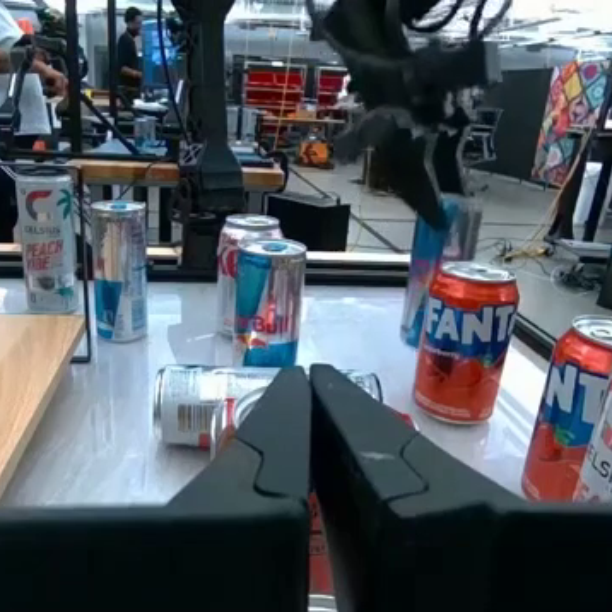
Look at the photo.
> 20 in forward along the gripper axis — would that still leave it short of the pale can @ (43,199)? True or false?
False.
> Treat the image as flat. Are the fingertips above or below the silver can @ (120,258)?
In the image, the fingertips are below the silver can @ (120,258).
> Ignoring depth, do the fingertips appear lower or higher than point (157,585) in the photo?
In the photo, the fingertips appear higher than point (157,585).
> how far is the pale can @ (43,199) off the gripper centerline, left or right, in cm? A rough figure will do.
From here, 18 cm left.
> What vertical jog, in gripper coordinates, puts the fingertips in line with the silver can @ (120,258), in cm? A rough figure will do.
Go 9 cm down.
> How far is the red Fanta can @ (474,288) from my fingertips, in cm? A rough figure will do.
Estimated at 34 cm.
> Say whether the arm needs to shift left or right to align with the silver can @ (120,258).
It's left for the silver can @ (120,258).
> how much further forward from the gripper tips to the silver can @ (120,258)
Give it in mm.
Around 418 mm to go.
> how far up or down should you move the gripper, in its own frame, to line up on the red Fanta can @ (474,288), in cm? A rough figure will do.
It's 8 cm down.
